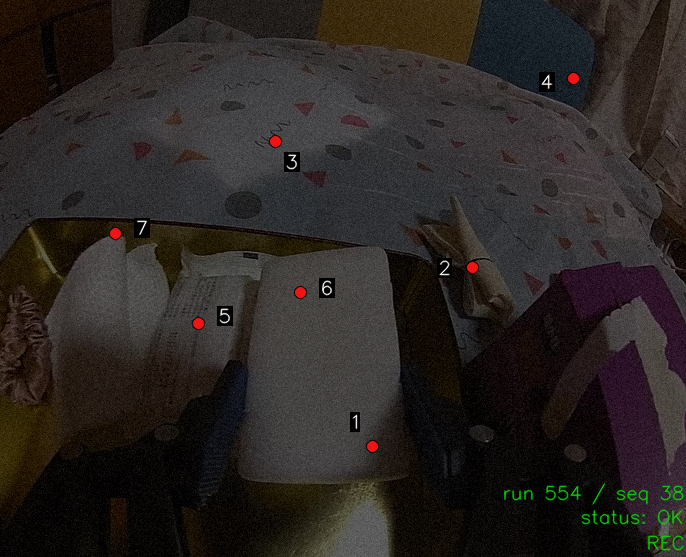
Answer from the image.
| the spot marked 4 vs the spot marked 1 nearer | the spot marked 1 |
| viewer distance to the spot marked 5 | 15.7 cm |
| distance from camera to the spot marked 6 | 13.7 cm |
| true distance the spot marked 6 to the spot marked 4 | 101.2 cm |
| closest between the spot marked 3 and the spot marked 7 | the spot marked 7 |
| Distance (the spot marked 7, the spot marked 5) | 9.1 cm |
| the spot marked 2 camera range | 24.2 cm |
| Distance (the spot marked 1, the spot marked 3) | 32.2 cm |
